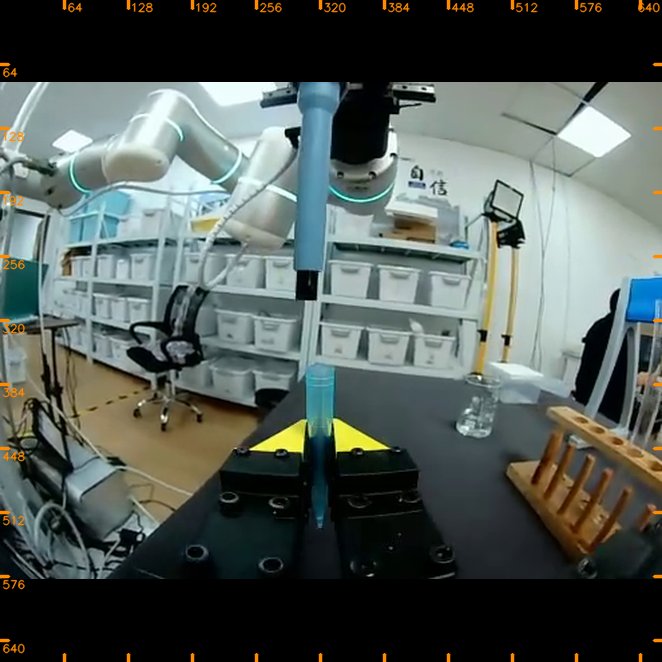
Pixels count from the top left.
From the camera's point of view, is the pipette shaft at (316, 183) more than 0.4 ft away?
no
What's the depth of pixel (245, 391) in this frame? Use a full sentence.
The image puts pixel (245, 391) at a depth of 7 ft.
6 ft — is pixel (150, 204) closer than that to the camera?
no
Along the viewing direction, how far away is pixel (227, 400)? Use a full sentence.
The camera is separated from pixel (227, 400) by 7 ft.
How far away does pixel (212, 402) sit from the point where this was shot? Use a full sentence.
The scene depth at pixel (212, 402) is 7 ft.
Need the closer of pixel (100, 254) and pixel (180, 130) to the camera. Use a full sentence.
Of pixel (100, 254) and pixel (180, 130), the one in front from the camera's view is pixel (180, 130).
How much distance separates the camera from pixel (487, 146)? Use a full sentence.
Looking through the camera, pixel (487, 146) is about 7 ft away.
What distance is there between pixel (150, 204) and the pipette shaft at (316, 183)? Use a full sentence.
The actual distance between pixel (150, 204) and the pipette shaft at (316, 183) is close to 12 ft.
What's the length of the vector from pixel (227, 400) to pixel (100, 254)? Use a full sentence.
As the crow flies, pixel (227, 400) to pixel (100, 254) is 8 ft.
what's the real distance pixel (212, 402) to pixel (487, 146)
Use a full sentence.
The straight-line distance between pixel (212, 402) and pixel (487, 146) is 11 ft.
